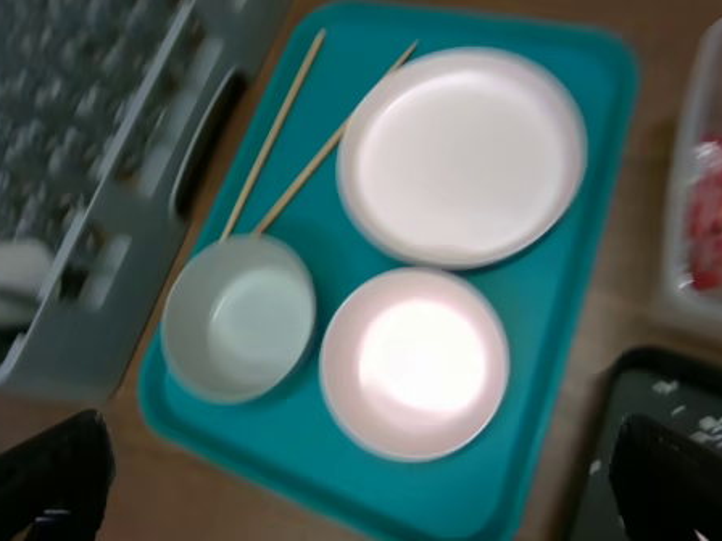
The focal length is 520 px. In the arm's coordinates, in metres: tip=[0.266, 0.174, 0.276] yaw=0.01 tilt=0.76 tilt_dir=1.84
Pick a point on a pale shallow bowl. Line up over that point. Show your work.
Pale shallow bowl: at (416, 340)
Where the gripper would land: (455, 421)
Gap right in the picture ≈ -0.025 m
Gap up in the picture ≈ 0.054 m
Picture right, in the arm's axes = (cos(yaw), sin(yaw)) = (cos(0.01), sin(0.01)) = (1.000, 0.010)
Picture up, in the arm's axes = (-sin(yaw), cos(yaw)) = (-0.010, 1.000)
Move = gap right * picture right + gap up * picture up = -0.025 * (1.000, 0.010) + 0.054 * (-0.010, 1.000) = (-0.026, 0.054) m
New position = tip + move = (0.266, 0.174) + (-0.026, 0.054) = (0.240, 0.228) m
Distance to move = sqrt((-0.026)^2 + 0.054^2) = 0.060 m
Lined up before the move (within 0.02 m)? 0.060 >= 0.02, so no
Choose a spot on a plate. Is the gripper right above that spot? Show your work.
Plate: at (463, 148)
Where the gripper would land: (455, 421)
Gap right in the picture ≈ 0.014 m
Gap up in the picture ≈ 0.209 m
Picture right, in the arm's axes = (cos(yaw), sin(yaw)) = (cos(0.01), sin(0.01)) = (1.000, 0.010)
Picture up, in the arm's axes = (-sin(yaw), cos(yaw)) = (-0.010, 1.000)
Move = gap right * picture right + gap up * picture up = 0.014 * (1.000, 0.010) + 0.209 * (-0.010, 1.000) = (0.012, 0.209) m
New position = tip + move = (0.266, 0.174) + (0.012, 0.209) = (0.278, 0.383) m
Distance to move = sqrt(0.012^2 + 0.209^2) = 0.209 m
Lined up (within 0.02 m)? 0.209 >= 0.02, so no
